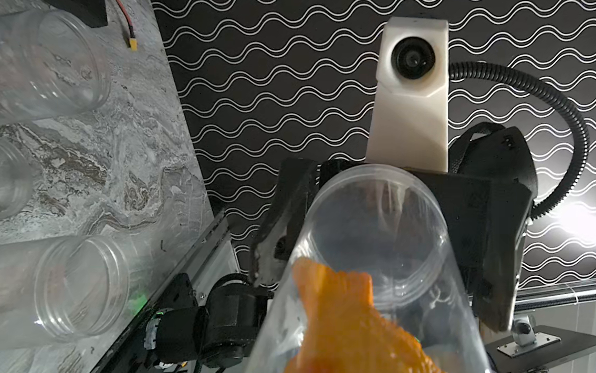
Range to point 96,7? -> roughly 18.1 inches
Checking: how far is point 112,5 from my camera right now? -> roughly 21.1 inches
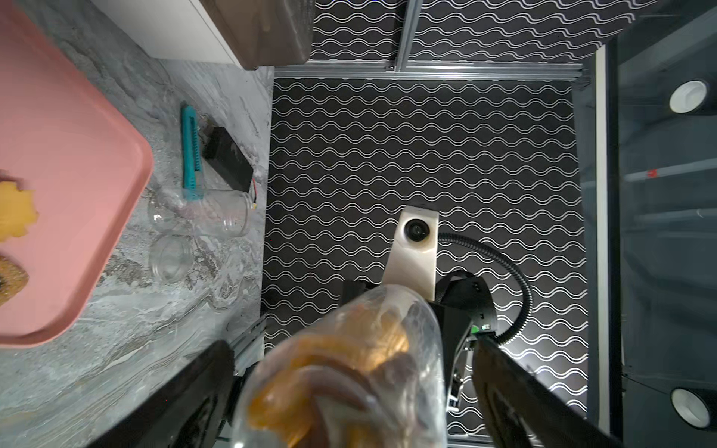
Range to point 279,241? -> roughly 30.7 inches
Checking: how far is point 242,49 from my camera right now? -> roughly 11.6 inches
